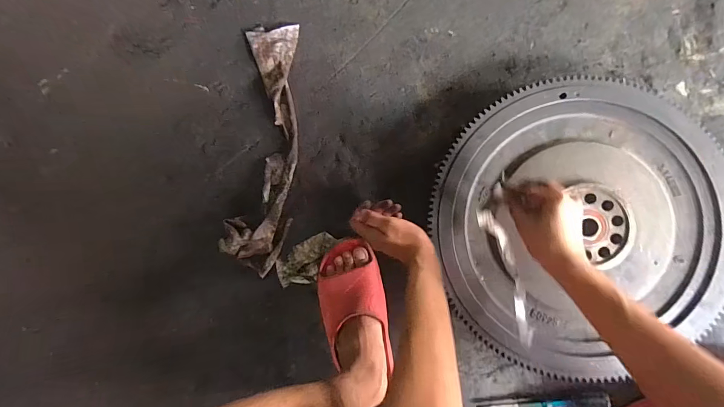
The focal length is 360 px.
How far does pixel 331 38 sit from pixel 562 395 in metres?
0.751

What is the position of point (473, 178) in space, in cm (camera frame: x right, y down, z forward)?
(18.5, -4.2, 60.3)

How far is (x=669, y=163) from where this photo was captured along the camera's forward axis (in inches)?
22.72

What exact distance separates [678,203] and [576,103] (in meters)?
0.224

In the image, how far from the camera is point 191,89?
68.0 cm

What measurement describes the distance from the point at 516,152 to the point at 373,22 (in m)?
0.353

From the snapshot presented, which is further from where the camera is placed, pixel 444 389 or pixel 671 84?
pixel 671 84

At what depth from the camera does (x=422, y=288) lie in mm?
462

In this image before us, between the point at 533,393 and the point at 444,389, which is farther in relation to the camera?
the point at 533,393

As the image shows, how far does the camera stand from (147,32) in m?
0.689

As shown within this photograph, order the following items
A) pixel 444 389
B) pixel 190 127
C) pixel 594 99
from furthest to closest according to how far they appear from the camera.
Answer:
pixel 190 127 > pixel 594 99 > pixel 444 389

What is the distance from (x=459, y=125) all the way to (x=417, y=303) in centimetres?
34.8

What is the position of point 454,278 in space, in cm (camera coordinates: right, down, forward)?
(15.1, 12.2, 59.2)

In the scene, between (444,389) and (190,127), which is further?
(190,127)

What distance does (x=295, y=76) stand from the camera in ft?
2.194

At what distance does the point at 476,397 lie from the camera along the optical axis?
0.633m

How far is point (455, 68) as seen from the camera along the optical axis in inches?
25.82

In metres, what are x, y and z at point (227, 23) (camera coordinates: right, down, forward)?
(-0.254, -0.339, 0.682)

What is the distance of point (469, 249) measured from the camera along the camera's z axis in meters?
0.599

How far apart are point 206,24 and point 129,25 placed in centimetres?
15.1

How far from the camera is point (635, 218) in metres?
0.555

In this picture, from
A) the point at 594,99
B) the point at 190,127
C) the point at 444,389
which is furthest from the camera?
the point at 190,127

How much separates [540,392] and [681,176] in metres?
0.421
